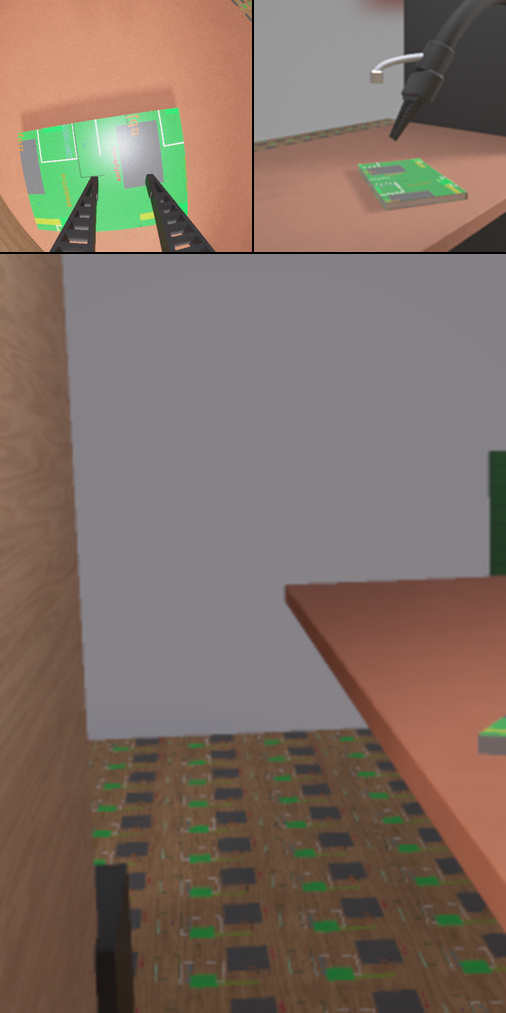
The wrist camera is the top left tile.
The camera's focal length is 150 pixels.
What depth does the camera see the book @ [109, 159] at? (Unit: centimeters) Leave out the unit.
18.2

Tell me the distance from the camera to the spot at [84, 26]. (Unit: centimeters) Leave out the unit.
20.9

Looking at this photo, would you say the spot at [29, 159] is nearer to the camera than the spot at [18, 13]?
yes

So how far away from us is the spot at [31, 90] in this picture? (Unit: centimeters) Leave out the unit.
19.8

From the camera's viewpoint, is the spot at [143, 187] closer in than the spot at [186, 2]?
yes

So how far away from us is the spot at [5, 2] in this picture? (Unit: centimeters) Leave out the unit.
21.2

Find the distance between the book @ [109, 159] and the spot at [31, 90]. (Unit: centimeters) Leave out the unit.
15.6

